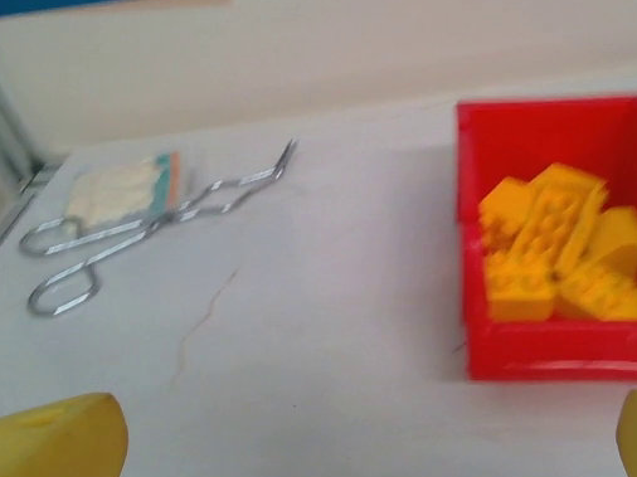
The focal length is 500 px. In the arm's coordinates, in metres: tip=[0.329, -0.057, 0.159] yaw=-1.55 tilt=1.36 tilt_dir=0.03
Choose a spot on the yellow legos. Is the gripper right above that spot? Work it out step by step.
Yellow legos: pixel (564, 259)
Where the gripper would land: below the picture
Error right in the picture ≈ 0.101 m
Error up in the picture ≈ 0.153 m
Picture right, in the arm's axes = (cos(yaw), sin(yaw)) = (cos(-1.55), sin(-1.55)) = (0.021, -1.000)
Picture up, in the arm's axes = (-sin(yaw), cos(yaw)) = (1.000, 0.021)
Move = error right · picture right + error up · picture up = 0.101 · (0.021, -1.000) + 0.153 · (1.000, 0.021) = (0.155, -0.098) m
New position = tip + move = (0.329, -0.057) + (0.155, -0.098) = (0.484, -0.155) m
Length of the move = √(0.155² + (-0.098)²) = 0.183 m
Lined up (within 0.02 m)? 0.183 ≥ 0.02, so no
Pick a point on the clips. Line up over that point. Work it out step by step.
Clips: pixel (149, 228)
Where the gripper would land: below the picture
Error right in the picture ≈ -0.184 m
Error up in the picture ≈ 0.258 m
Picture right, in the arm's axes = (cos(yaw), sin(yaw)) = (cos(-1.55), sin(-1.55)) = (0.021, -1.000)
Picture up, in the arm's axes = (-sin(yaw), cos(yaw)) = (1.000, 0.021)
Move = error right · picture right + error up · picture up = -0.184 · (0.021, -1.000) + 0.258 · (1.000, 0.021) = (0.254, 0.189) m
New position = tip + move = (0.329, -0.057) + (0.254, 0.189) = (0.583, 0.132) m
Length of the move = √(0.254² + 0.189²) = 0.317 m
Lined up before the move (within 0.02 m)? 0.317 ≥ 0.02, so no
